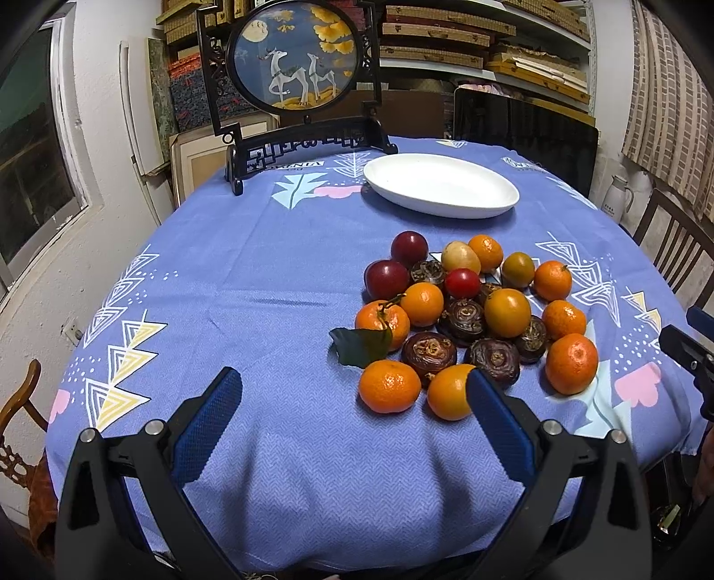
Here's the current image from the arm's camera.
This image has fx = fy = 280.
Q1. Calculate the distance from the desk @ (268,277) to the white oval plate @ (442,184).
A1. roughly 34.4 cm

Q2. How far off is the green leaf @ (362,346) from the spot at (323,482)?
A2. roughly 9.3 cm

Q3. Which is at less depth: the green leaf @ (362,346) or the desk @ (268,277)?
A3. the green leaf

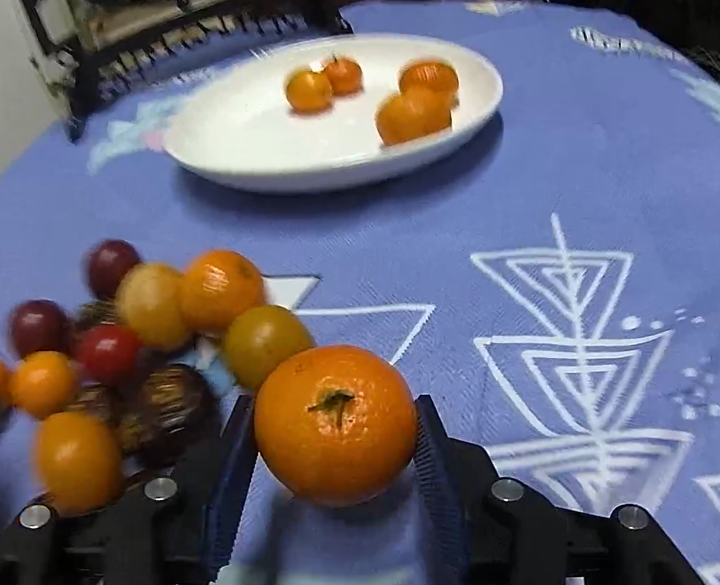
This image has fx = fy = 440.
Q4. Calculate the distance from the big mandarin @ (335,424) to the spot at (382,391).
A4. roughly 1.5 cm

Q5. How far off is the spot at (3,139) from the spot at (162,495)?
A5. roughly 155.0 cm

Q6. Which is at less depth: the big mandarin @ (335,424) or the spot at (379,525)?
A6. the big mandarin @ (335,424)

